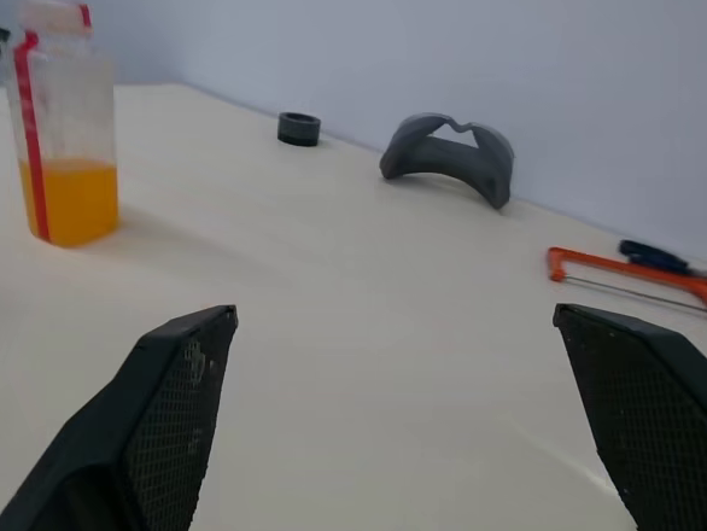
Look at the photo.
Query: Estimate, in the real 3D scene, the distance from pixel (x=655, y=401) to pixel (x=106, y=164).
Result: 39cm.
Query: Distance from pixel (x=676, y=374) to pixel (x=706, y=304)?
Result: 53cm.
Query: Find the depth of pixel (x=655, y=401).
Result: 7cm.
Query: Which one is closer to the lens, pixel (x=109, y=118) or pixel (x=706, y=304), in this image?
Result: Pixel (x=109, y=118).
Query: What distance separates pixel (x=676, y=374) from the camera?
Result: 7cm.
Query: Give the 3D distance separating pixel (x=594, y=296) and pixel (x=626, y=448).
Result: 42cm.
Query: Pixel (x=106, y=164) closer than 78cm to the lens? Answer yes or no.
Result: Yes.
